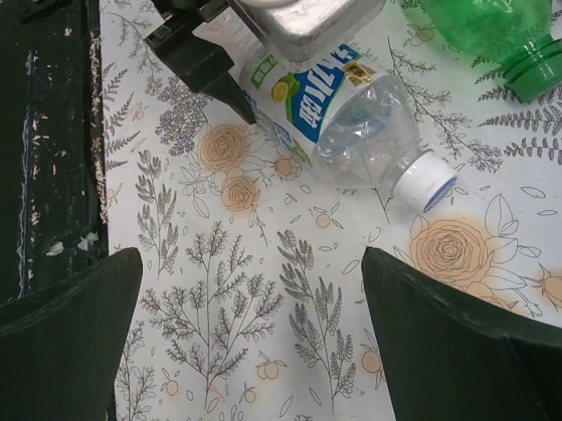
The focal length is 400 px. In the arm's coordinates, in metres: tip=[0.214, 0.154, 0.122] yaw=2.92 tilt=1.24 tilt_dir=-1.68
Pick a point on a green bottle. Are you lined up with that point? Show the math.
Green bottle: pixel (490, 7)
Spot straight below the gripper: (308, 294)
Offset right in the image ~ 0.120 m
Offset up in the image ~ 0.147 m
Image right, in the arm's axes = (cos(yaw), sin(yaw)) = (cos(2.92), sin(2.92)) = (-0.976, 0.220)
Image up, in the arm's axes = (-sin(yaw), cos(yaw)) = (-0.220, -0.976)
Move = offset right * image right + offset up * image up = 0.120 * (-0.976, 0.220) + 0.147 * (-0.220, -0.976) = (-0.149, -0.117) m
New position = tip + move = (0.214, 0.154) + (-0.149, -0.117) = (0.065, 0.037) m
Length of the move = sqrt((-0.149)**2 + (-0.117)**2) = 0.189 m
Lined up (within 0.02 m)? 0.189 >= 0.02, so no
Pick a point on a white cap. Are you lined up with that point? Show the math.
White cap: pixel (425, 183)
Spot straight below the gripper: (308, 294)
Offset right in the image ~ 0.072 m
Offset up in the image ~ 0.048 m
Image right, in the arm's axes = (cos(yaw), sin(yaw)) = (cos(2.92), sin(2.92)) = (-0.976, 0.220)
Image up, in the arm's axes = (-sin(yaw), cos(yaw)) = (-0.220, -0.976)
Move = offset right * image right + offset up * image up = 0.072 * (-0.976, 0.220) + 0.048 * (-0.220, -0.976) = (-0.081, -0.031) m
New position = tip + move = (0.214, 0.154) + (-0.081, -0.031) = (0.133, 0.123) m
Length of the move = sqrt((-0.081)**2 + (-0.031)**2) = 0.087 m
Lined up (within 0.02 m)? 0.087 >= 0.02, so no
